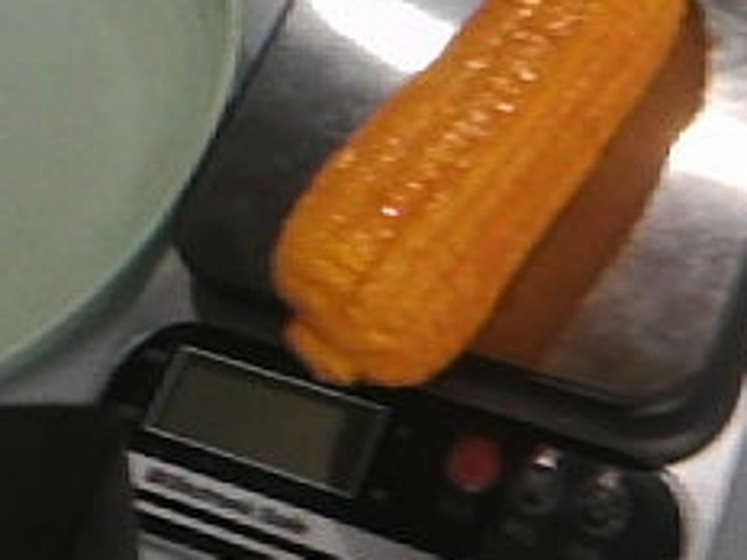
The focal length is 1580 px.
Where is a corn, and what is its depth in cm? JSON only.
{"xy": [423, 217], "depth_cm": 31.9}
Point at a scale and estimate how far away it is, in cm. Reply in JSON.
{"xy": [510, 513], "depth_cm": 33.5}
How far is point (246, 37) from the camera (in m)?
0.458
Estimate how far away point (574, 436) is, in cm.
34.2
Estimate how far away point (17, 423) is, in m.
0.111
